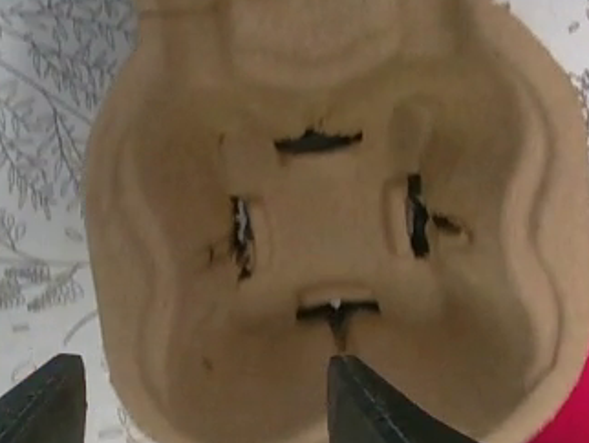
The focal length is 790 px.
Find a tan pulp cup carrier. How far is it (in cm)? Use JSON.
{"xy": [339, 158], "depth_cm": 18.3}
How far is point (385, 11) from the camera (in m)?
0.158
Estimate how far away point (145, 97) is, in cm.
16.4
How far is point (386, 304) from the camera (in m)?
0.188
